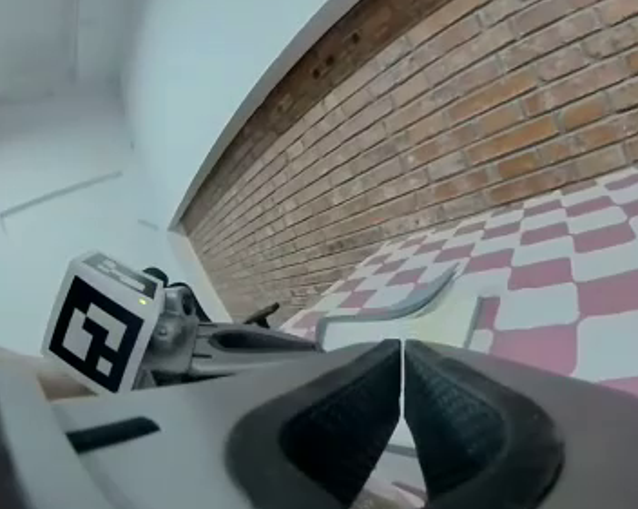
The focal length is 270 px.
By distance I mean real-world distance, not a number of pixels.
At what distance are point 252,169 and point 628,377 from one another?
55.95 inches

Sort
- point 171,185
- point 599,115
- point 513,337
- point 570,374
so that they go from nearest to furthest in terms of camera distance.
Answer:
point 570,374 < point 513,337 < point 599,115 < point 171,185

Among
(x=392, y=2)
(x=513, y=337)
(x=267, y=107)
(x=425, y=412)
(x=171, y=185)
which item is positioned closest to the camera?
(x=425, y=412)

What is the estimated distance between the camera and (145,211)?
2596 millimetres

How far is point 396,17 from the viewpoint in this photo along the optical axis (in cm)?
53.4

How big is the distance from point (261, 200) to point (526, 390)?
4.587 ft

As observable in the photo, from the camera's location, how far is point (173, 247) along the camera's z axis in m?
2.680

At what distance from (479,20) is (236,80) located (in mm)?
855

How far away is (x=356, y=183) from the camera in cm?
89.3

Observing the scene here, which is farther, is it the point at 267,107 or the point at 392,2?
the point at 267,107

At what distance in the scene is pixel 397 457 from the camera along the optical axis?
0.678ft

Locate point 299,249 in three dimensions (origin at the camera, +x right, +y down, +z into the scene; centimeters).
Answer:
(-9.0, -2.4, 131.5)

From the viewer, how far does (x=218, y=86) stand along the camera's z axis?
1026 millimetres

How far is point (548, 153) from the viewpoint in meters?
0.433

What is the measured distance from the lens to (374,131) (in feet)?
2.454

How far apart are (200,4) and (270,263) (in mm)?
1327

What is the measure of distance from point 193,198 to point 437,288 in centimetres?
214.9

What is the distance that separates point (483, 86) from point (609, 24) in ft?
1.044

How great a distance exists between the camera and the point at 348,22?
0.635 metres

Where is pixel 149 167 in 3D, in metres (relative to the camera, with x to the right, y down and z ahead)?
(-1.556, -0.706, 2.344)

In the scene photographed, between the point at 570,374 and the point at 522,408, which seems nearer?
the point at 522,408

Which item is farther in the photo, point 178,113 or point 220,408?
point 178,113

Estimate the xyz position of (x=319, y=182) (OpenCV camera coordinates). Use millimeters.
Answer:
(-3, -269, 1017)
